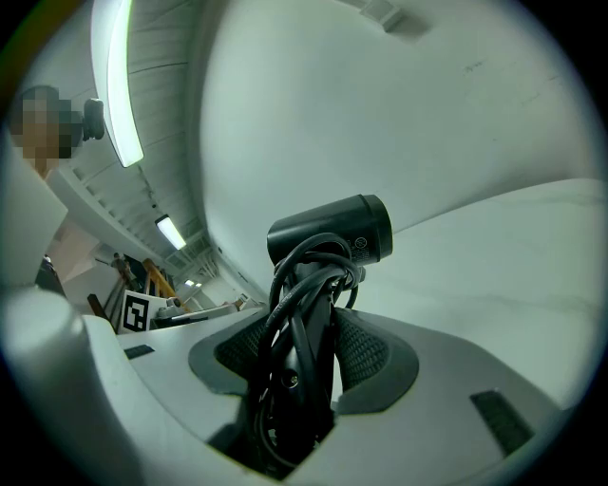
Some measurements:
Operator: From where this photo was taken, how far away is point column 351, row 364? In centimeters, please. Roughly is fine. Just the number.
Robot: 7
Operator: Quick one: depth of point column 322, row 111? In centimeters, please. Roughly is fine. Just the number.
Robot: 40
Operator: Checking: how far is point column 275, row 159 from point column 258, row 130? In centimeters, please. Roughly is fine. Just the number.
Robot: 18
Operator: How far is point column 388, row 138 from point column 322, row 111? In centimeters, please. Roughly is fine. Just the number.
Robot: 24
Operator: Less than 54 centimeters between the lens and point column 388, row 138? Yes or no?
Robot: Yes
Operator: Estimate the camera's range to point column 402, row 299. In centimeters, please. Roughly is fine. Just the number.
Robot: 28
